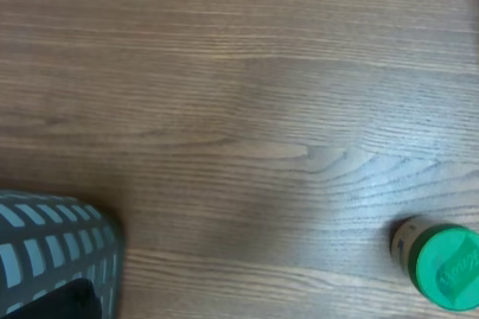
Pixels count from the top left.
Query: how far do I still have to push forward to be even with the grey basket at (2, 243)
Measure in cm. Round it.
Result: 9 cm.
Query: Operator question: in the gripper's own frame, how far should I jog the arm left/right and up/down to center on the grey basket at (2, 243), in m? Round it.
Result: Left by 0.15 m / down by 0.05 m.
